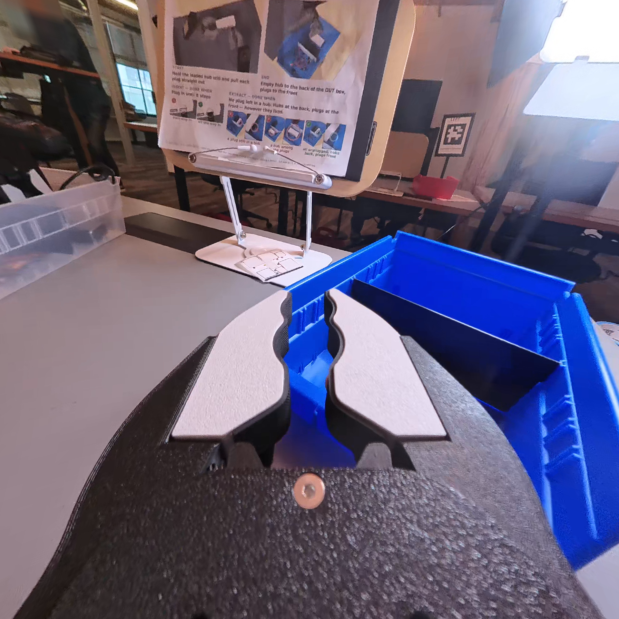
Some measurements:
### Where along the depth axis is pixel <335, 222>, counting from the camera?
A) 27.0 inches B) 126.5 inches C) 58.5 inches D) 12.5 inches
B

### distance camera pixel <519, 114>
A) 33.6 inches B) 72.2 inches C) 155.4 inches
B

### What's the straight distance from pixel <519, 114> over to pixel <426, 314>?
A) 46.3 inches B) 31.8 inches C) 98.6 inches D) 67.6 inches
C

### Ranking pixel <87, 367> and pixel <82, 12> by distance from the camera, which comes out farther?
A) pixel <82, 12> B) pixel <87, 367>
A

